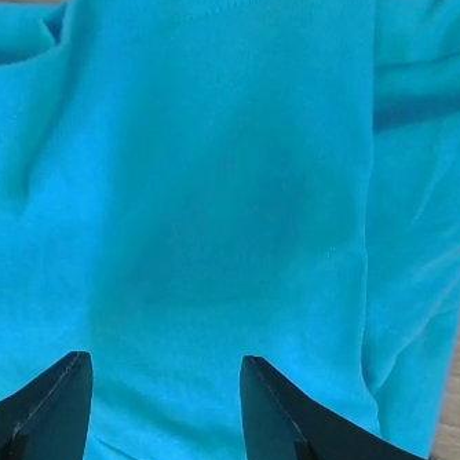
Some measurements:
the cloth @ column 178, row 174 ahead of fingertips along the gripper's pointing direction: 52 millimetres
the cloth left-right offset from the fingertips: 4 millimetres to the right
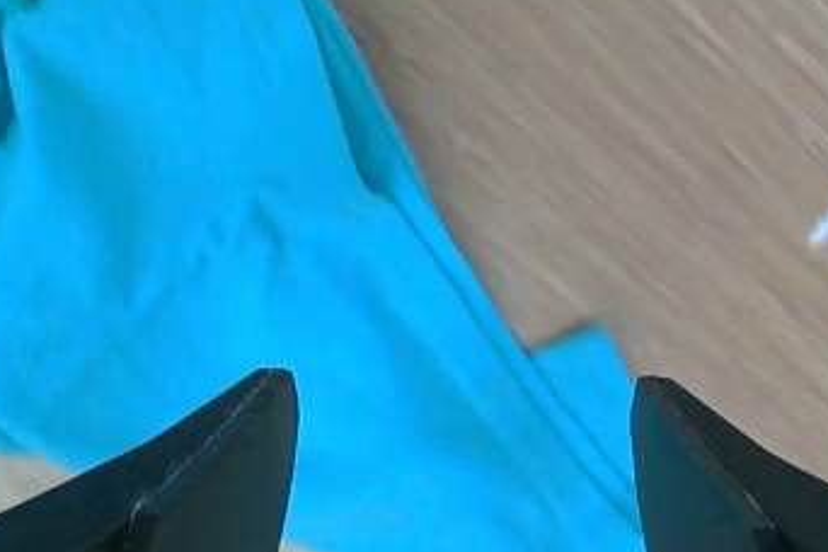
the turquoise cloth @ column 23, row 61 ahead of fingertips along the gripper's pointing direction: 131 millimetres
the turquoise cloth left-right offset from the fingertips: 123 millimetres to the left
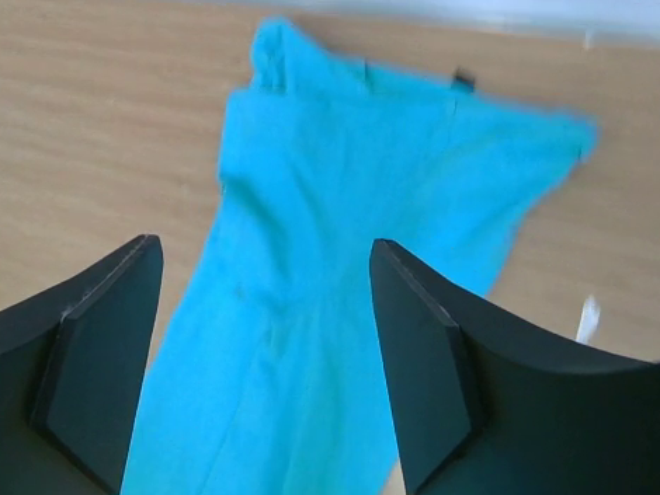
the cloth @ column 266, row 421 ahead of fingertips along the gripper's pointing direction: 41 millimetres
the small white scrap @ column 590, row 314 left-right offset from the fingertips: 201 millimetres to the right
